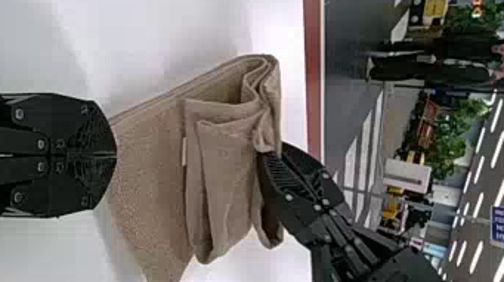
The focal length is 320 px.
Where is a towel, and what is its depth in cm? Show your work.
Position in the image: (191, 136)
Opposite edges: (113, 213), (280, 141)
Size in pixels = √((280 - 113)² + (213 - 141)²) = 182 px
Real size ≈ 15.3 cm
Depth = focal length × real size / size in pixels = 320 × 15.3 / 182 = 26.9 cm
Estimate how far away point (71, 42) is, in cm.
20.6
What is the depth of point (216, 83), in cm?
28.5
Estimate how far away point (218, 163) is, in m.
0.280
